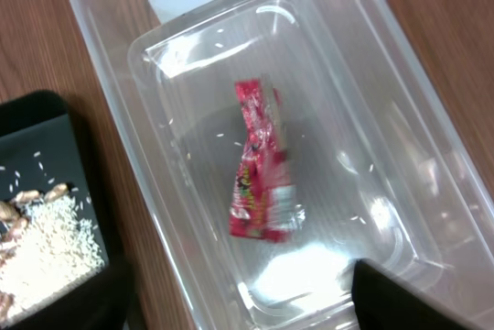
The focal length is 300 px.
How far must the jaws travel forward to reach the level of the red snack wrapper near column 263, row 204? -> Looks like 11.5 cm.
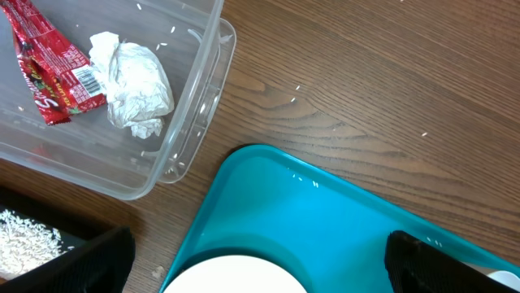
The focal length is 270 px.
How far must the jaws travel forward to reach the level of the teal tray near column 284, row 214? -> Looks like 17.0 cm.
